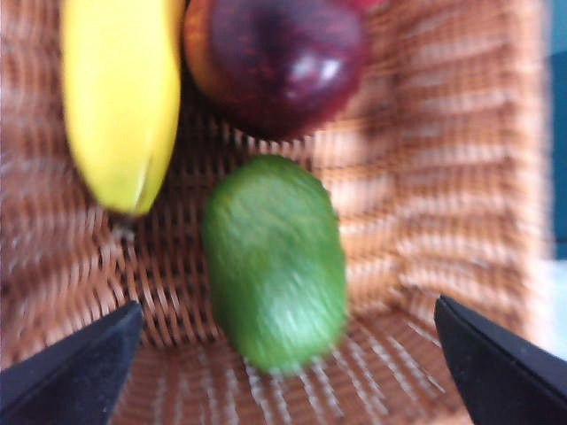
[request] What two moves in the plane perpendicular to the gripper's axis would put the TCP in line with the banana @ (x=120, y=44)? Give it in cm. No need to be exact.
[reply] Left 6 centimeters / up 8 centimeters
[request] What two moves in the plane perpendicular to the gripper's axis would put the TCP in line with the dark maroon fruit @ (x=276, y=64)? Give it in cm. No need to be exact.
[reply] Left 1 centimeter; up 7 centimeters
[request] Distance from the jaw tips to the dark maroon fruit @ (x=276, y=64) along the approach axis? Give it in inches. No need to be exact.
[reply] ~1 inch
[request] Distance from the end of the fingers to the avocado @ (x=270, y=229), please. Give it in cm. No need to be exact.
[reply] ~3 centimeters
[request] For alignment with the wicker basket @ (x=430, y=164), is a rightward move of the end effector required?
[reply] Yes
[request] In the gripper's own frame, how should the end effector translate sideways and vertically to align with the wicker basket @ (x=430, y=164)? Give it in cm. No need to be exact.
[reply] Right 6 centimeters / up 3 centimeters
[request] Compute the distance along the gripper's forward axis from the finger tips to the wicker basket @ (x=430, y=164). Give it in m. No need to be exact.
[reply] ~0.07 meters
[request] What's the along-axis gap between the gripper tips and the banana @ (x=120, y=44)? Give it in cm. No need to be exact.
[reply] ~4 centimeters
